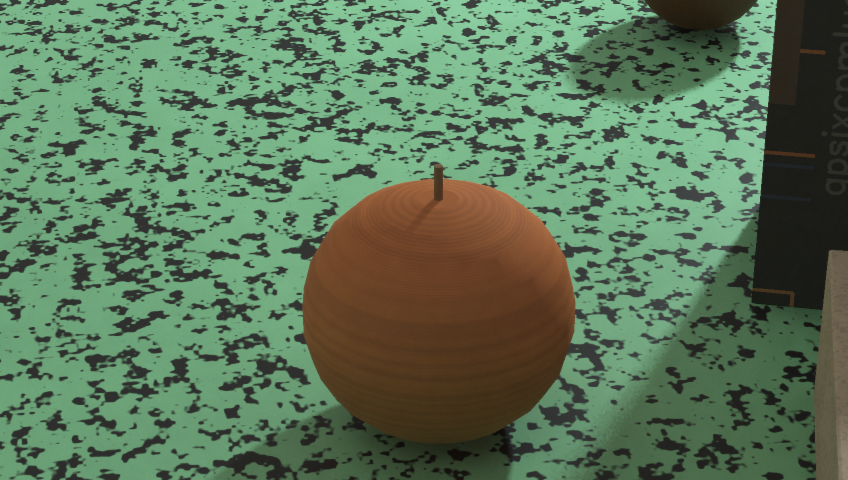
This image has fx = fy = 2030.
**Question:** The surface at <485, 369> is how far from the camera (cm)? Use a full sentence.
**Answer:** The surface at <485, 369> is at a depth of 54.4 cm.

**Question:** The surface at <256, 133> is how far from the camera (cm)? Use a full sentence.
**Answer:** The surface at <256, 133> is at a depth of 75.9 cm.

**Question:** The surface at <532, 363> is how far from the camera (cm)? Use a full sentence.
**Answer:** The surface at <532, 363> is at a depth of 55.2 cm.

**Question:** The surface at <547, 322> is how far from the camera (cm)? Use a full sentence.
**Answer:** The surface at <547, 322> is at a depth of 55.2 cm.

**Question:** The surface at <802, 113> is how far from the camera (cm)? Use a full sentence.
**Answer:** The surface at <802, 113> is at a depth of 61.3 cm.

